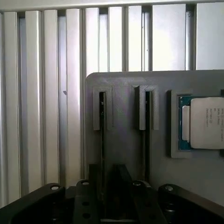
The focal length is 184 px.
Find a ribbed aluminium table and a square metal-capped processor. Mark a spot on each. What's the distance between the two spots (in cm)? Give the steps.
Ribbed aluminium table: pixel (27, 93), depth ≈ 18.2 cm
Square metal-capped processor: pixel (214, 122), depth ≈ 14.8 cm
Offset in the image plane ≈ 16.6 cm
Depth offset = 18.2 - 14.8 = 3.4 cm
Straight-line distance = sqrt(offset in the image plane^2 + depth offset^2) = sqrt(16.6^2 + 3.4^2) = 16.9 cm
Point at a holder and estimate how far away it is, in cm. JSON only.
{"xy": [125, 84], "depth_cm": 16.6}
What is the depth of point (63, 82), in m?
0.181
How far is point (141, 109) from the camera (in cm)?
14.5
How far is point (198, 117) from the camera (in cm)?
14.9
